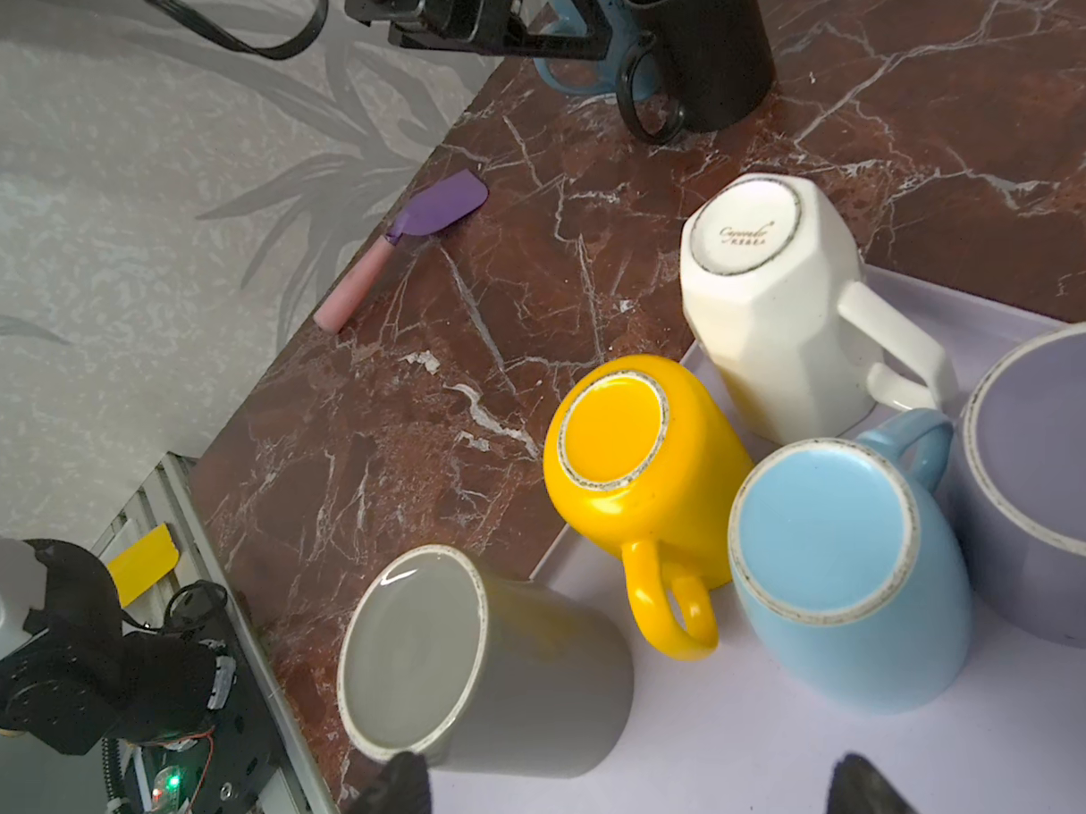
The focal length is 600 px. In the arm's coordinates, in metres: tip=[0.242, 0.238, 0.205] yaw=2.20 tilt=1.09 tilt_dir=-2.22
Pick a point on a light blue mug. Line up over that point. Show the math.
Light blue mug: at (840, 563)
Spot straight below the gripper: (840, 806)
Offset right in the image ~ 0.030 m
Offset up in the image ~ 0.058 m
Image right, in the arm's axes = (cos(yaw), sin(yaw)) = (cos(2.20), sin(2.20)) = (-0.589, 0.808)
Image up, in the arm's axes = (-sin(yaw), cos(yaw)) = (-0.808, -0.589)
Move = offset right * image right + offset up * image up = 0.030 * (-0.589, 0.808) + 0.058 * (-0.808, -0.589) = (-0.065, -0.010) m
Goal = tip + move = (0.242, 0.238) + (-0.065, -0.010) = (0.177, 0.228) m
Distance to move = sqrt((-0.065)**2 + (-0.010)**2) = 0.066 m
Lined up before moving (within 0.02 m)? 0.066 >= 0.02, so no
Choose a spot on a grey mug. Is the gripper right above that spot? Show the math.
Grey mug: at (490, 666)
Spot straight below the gripper: (840, 806)
Offset right in the image ~ -0.094 m
Offset up in the image ~ 0.041 m
Image right, in the arm's axes = (cos(yaw), sin(yaw)) = (cos(2.20), sin(2.20)) = (-0.589, 0.808)
Image up, in the arm's axes = (-sin(yaw), cos(yaw)) = (-0.808, -0.589)
Move = offset right * image right + offset up * image up = -0.094 * (-0.589, 0.808) + 0.041 * (-0.808, -0.589) = (0.022, -0.100) m
Goal = tip + move = (0.242, 0.238) + (0.022, -0.100) = (0.264, 0.138) m
Distance to move = sqrt(0.022**2 + (-0.100)**2) = 0.102 m
Lined up (within 0.02 m)? 0.102 >= 0.02, so no
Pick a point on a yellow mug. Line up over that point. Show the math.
Yellow mug: at (637, 460)
Spot straight below the gripper: (840, 806)
Offset right in the image ~ -0.039 m
Offset up in the image ~ 0.110 m
Image right, in the arm's axes = (cos(yaw), sin(yaw)) = (cos(2.20), sin(2.20)) = (-0.589, 0.808)
Image up, in the arm's axes = (-sin(yaw), cos(yaw)) = (-0.808, -0.589)
Move = offset right * image right + offset up * image up = -0.039 * (-0.589, 0.808) + 0.110 * (-0.808, -0.589) = (-0.066, -0.096) m
Goal = tip + move = (0.242, 0.238) + (-0.066, -0.096) = (0.176, 0.142) m
Distance to move = sqrt((-0.066)**2 + (-0.096)**2) = 0.116 m
Lined up before moving (within 0.02 m)? 0.116 >= 0.02, so no
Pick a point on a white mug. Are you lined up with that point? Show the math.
White mug: at (767, 313)
Spot straight below the gripper: (840, 806)
Offset right in the image ~ 0.019 m (measured in the arm's xy plane; from this camera angle, the point appears left of the landing spot)
Offset up in the image ~ 0.155 m
Image right, in the arm's axes = (cos(yaw), sin(yaw)) = (cos(2.20), sin(2.20)) = (-0.589, 0.808)
Image up, in the arm's axes = (-sin(yaw), cos(yaw)) = (-0.808, -0.589)
Move = offset right * image right + offset up * image up = 0.019 * (-0.589, 0.808) + 0.155 * (-0.808, -0.589) = (-0.136, -0.076) m
Goal = tip + move = (0.242, 0.238) + (-0.136, -0.076) = (0.106, 0.162) m
Distance to move = sqrt((-0.136)**2 + (-0.076)**2) = 0.156 m
Lined up (within 0.02 m)? 0.156 >= 0.02, so no
